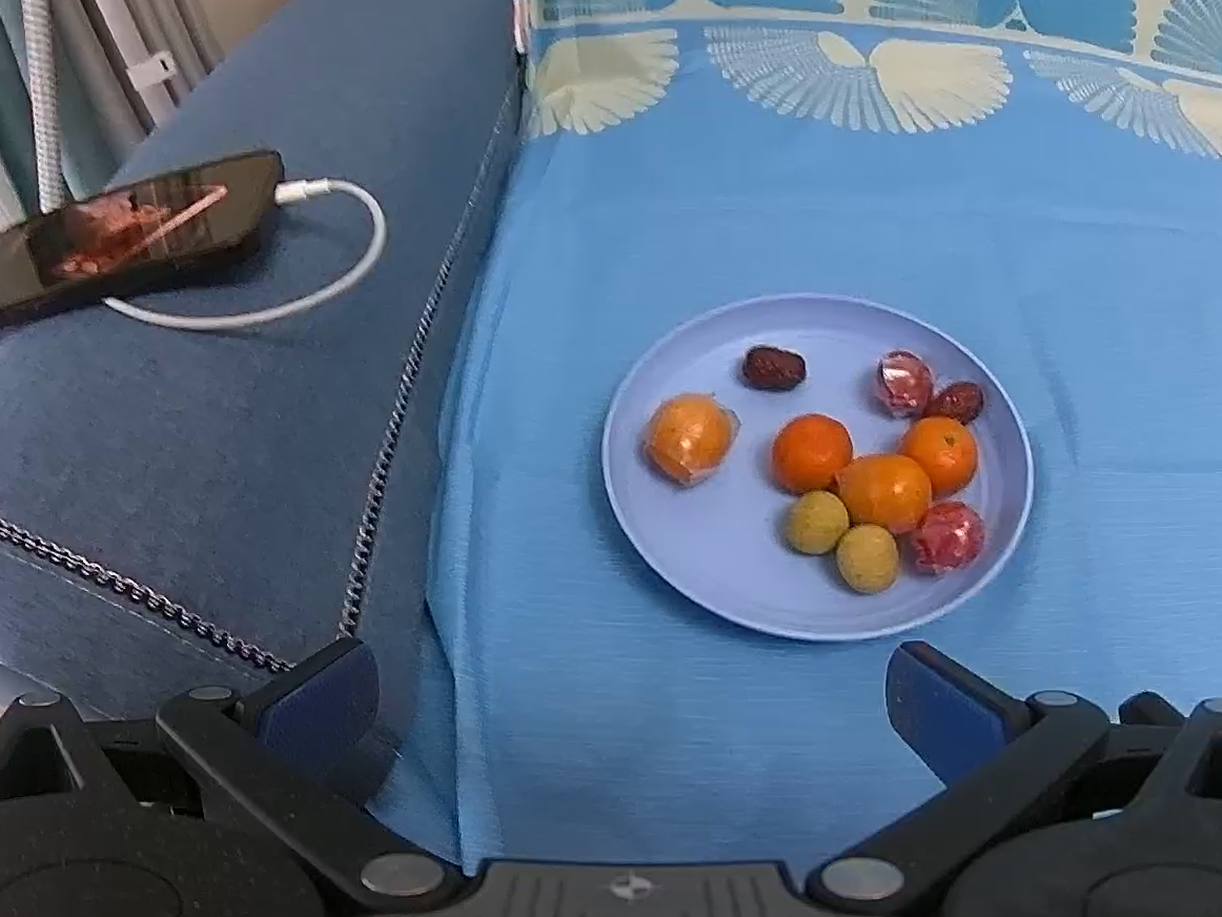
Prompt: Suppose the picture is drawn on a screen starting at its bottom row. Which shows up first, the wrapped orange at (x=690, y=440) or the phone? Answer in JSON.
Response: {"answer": "the wrapped orange"}

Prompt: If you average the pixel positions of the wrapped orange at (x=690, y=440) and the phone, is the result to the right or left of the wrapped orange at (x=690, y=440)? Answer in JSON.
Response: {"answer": "left"}

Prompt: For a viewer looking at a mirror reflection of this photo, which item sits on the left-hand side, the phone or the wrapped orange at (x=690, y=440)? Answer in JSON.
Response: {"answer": "the wrapped orange"}

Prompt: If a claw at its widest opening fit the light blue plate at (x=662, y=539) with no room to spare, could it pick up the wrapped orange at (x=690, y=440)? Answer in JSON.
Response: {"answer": "yes"}

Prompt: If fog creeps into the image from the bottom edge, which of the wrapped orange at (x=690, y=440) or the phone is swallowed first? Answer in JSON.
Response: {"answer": "the wrapped orange"}

